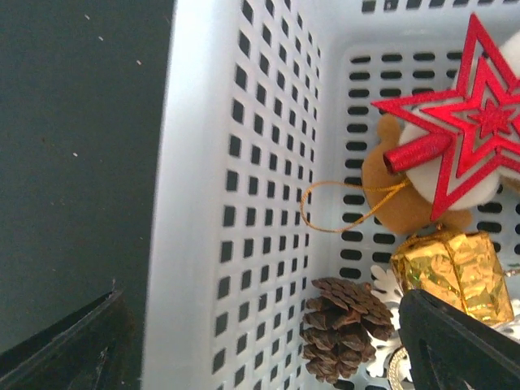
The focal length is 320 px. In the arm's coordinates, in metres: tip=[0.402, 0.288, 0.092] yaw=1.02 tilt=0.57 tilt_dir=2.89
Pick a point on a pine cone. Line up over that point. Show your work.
Pine cone: pixel (349, 313)
Spot straight below the gripper: (292, 270)
Offset right in the picture ≈ 0.027 m
Offset up in the picture ≈ -0.013 m
Picture right, in the arm's axes = (cos(yaw), sin(yaw)) = (cos(1.02), sin(1.02)) = (0.523, 0.852)
Picture up, in the arm's axes = (-sin(yaw), cos(yaw)) = (-0.852, 0.523)
Move = offset right × picture right + offset up × picture up = 0.027 × (0.523, 0.852) + (-0.013) × (-0.852, 0.523) = (0.025, 0.016) m
New position = tip + move = (0.402, 0.288) + (0.025, 0.016) = (0.427, 0.304) m
Distance to move = √(0.025² + 0.016²) = 0.030 m
Lined up to begin with (within 0.02 m)? 0.030 ≥ 0.02, so no
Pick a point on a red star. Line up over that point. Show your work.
Red star: pixel (447, 121)
Spot straight below the gripper: (292, 270)
Offset right in the picture ≈ 0.070 m
Offset up in the picture ≈ 0.068 m
Picture right, in the arm's axes = (cos(yaw), sin(yaw)) = (cos(1.02), sin(1.02)) = (0.523, 0.852)
Picture up, in the arm's axes = (-sin(yaw), cos(yaw)) = (-0.852, 0.523)
Move = offset right × picture right + offset up × picture up = 0.070 × (0.523, 0.852) + 0.068 × (-0.852, 0.523) = (-0.021, 0.095) m
New position = tip + move = (0.402, 0.288) + (-0.021, 0.095) = (0.381, 0.383) m
Distance to move = √((-0.021)² + 0.095²) = 0.097 m
Lined up to begin with (within 0.02 m)? 0.097 ≥ 0.02, so no
